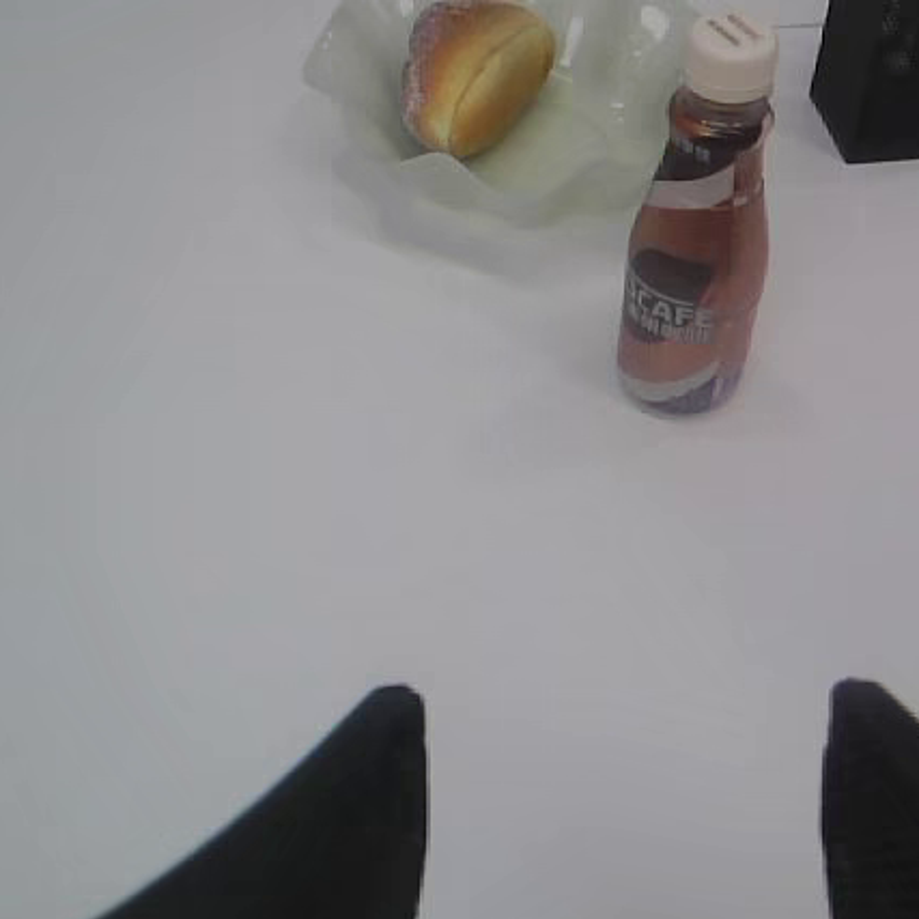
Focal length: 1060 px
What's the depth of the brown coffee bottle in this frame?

Around 38.0 cm.

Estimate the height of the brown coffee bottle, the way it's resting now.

Around 15.7 cm.

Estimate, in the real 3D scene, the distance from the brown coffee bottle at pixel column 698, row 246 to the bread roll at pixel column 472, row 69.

Around 16.7 cm.

